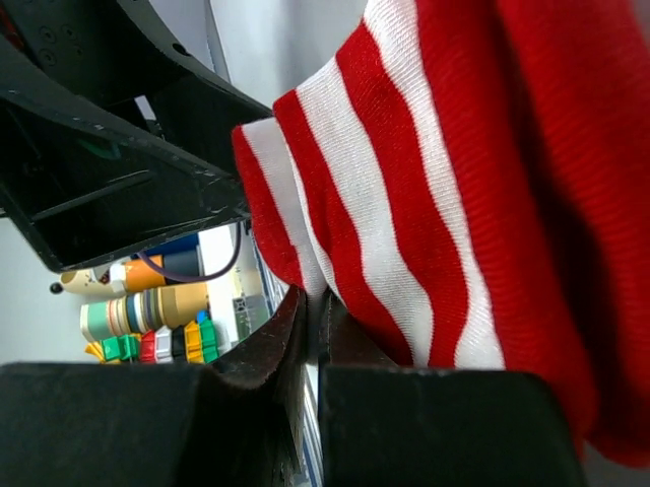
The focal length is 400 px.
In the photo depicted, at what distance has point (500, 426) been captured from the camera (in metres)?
0.032

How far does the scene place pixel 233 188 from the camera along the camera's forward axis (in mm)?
130

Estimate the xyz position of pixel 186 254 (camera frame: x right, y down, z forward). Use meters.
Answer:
(-0.894, 0.077, 2.425)

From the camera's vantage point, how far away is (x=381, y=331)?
0.103 m

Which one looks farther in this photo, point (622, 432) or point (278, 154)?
point (278, 154)

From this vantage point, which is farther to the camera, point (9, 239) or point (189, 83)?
point (9, 239)

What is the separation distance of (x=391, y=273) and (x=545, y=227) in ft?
0.127

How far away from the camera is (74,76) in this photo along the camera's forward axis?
0.166 meters

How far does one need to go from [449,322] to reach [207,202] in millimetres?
90

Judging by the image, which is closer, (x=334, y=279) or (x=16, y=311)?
(x=334, y=279)

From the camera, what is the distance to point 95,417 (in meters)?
0.032

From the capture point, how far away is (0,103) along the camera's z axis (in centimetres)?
13.2

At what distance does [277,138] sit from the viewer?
12.4 cm

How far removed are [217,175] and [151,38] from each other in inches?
3.61

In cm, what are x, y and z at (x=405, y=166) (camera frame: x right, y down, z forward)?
(1.5, -1.5, 8.1)

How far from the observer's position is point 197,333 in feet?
7.444

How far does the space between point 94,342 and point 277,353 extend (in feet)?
8.576

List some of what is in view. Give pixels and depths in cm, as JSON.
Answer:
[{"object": "coloured spools", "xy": [152, 303], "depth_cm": 236.9}]
